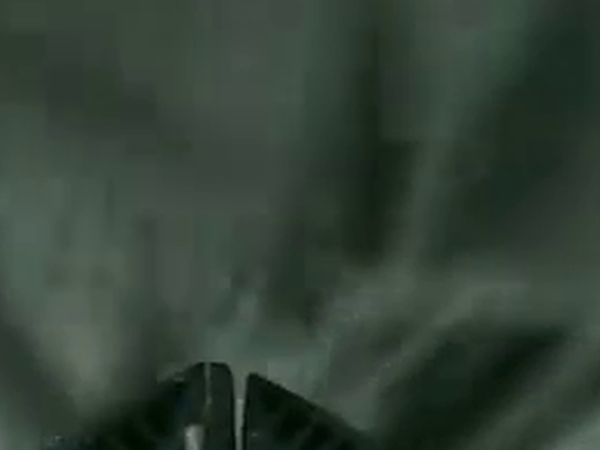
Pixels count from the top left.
If I'm looking through this camera, how far away is the surface at 21,398 in centimetres? Format: JSON
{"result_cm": 18.6}

What is the distance between the camera and the surface at 469,351 in centimetres? Format: JSON
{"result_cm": 19.2}

Measure the surface at 453,328 to the surface at 485,345, straight line. (Unit: centimetres) Format: JSON
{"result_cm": 0.7}

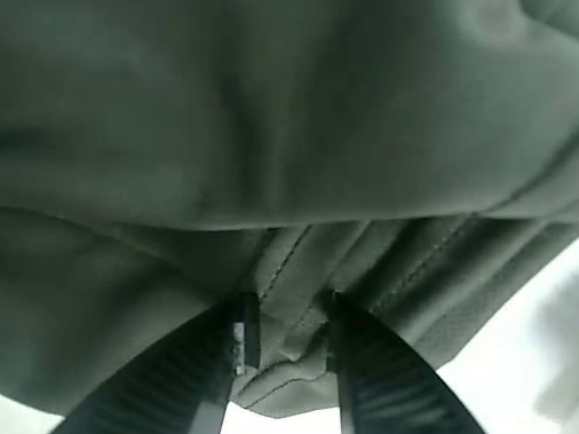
If I'm looking through this camera, how far away is the surface at 385,271 in centimetres? Format: JSON
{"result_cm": 13.9}

What is the distance between the camera and the surface at 419,386 in centimetres? Format: JSON
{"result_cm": 9.7}

Measure the surface at 375,251 to the surface at 419,386, straight line. (Unit: centimetres) Format: JSON
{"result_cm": 4.8}

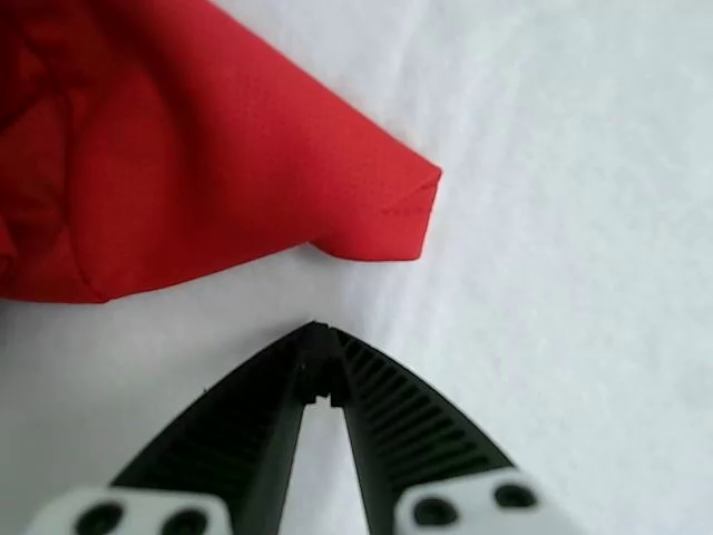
If I'm looking through this camera, how far away is the surface at 257,437 in centimetres? Format: JSON
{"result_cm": 9.2}

What is the distance between the camera and the surface at 679,453 in centimetres? Format: JSON
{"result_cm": 13.0}

Measure the surface at 679,453 to the surface at 295,235, straight line. (Unit: centimetres) Format: JSON
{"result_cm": 11.3}

